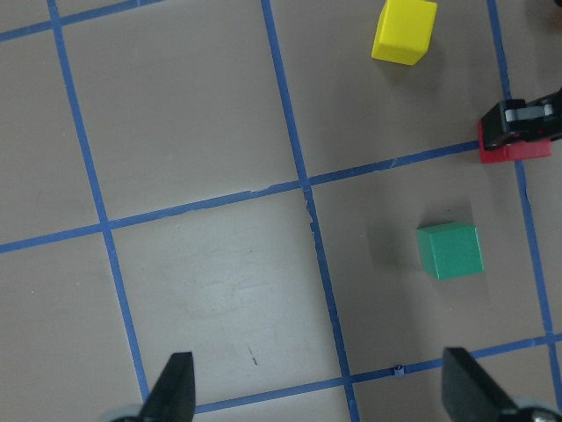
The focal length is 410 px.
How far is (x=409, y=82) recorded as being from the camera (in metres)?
0.46

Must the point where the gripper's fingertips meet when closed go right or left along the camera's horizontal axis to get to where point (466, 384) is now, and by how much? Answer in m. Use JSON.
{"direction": "right", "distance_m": 0.044}

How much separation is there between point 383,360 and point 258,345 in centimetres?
14.8

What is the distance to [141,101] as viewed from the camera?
46.6cm

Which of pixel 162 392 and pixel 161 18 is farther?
pixel 161 18

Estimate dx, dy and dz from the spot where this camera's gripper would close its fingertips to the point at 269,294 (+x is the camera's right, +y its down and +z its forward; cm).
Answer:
(-2.9, 3.8, 31.7)

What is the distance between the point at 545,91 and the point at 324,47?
252mm

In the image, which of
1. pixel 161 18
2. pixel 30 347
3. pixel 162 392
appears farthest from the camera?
pixel 30 347

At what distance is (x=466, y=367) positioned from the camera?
127mm

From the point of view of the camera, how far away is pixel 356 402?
1.584 feet

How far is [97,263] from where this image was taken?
1.577 feet

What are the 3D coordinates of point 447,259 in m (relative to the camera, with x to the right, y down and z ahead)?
(0.168, 0.048, 0.417)

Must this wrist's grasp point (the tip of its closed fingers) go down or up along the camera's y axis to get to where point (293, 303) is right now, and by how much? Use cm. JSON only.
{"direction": "down", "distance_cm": 4.9}

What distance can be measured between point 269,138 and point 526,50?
30.2cm

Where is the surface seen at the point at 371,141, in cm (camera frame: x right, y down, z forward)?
(10.0, -8.0, 46.2)

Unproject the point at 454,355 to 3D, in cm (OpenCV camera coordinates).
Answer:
(5.7, 4.8, 13.6)

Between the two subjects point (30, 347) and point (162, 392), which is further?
point (30, 347)

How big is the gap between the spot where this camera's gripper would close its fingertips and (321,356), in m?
0.34

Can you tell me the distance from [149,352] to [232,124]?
286mm

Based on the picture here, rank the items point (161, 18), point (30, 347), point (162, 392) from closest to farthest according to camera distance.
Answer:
point (162, 392)
point (161, 18)
point (30, 347)

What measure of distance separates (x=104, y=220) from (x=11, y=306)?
15.7 centimetres

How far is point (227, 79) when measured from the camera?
1.514 ft

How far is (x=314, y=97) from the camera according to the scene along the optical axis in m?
0.46

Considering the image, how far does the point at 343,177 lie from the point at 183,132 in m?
0.19

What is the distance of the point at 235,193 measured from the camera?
47.0 centimetres

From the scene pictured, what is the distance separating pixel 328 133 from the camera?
0.46 m
